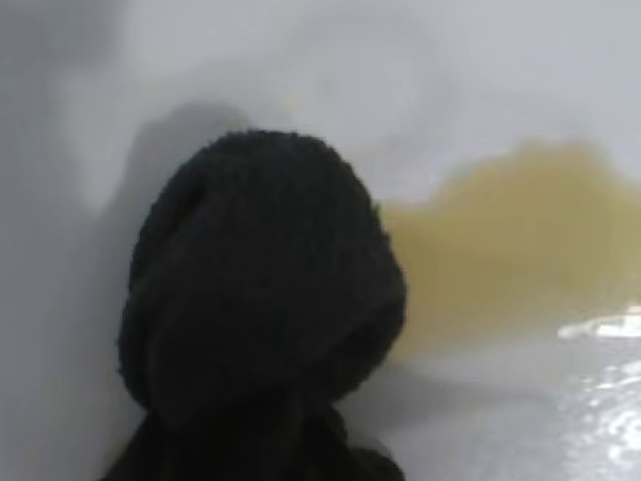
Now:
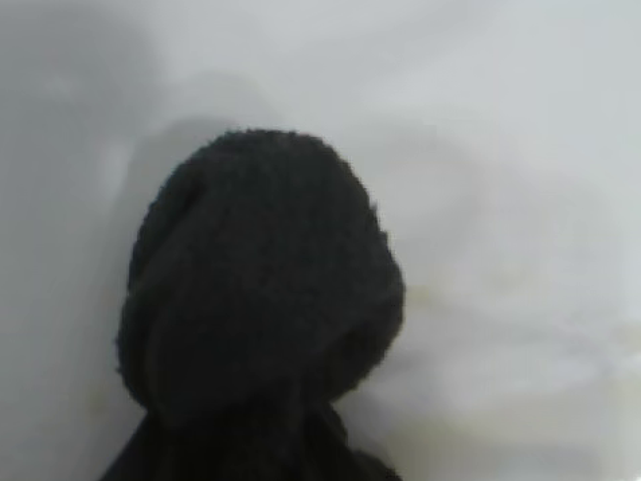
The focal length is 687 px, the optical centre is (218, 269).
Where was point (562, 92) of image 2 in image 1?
out of view
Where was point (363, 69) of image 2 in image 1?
out of view
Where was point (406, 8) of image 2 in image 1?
out of view
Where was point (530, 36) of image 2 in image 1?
out of view
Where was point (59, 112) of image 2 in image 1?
out of view
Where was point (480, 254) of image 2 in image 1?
out of view
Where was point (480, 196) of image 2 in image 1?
out of view
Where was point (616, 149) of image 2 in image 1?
out of view
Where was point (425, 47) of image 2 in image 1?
out of view
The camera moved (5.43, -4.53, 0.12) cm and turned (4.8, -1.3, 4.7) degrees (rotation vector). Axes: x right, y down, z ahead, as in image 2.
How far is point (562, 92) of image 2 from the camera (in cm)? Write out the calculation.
Match in image 1: out of view, so can't triangulate
Estimated depth ≈ 12.1 cm
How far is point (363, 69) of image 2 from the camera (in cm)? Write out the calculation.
Match in image 1: out of view, so can't triangulate
Estimated depth ≈ 12.9 cm
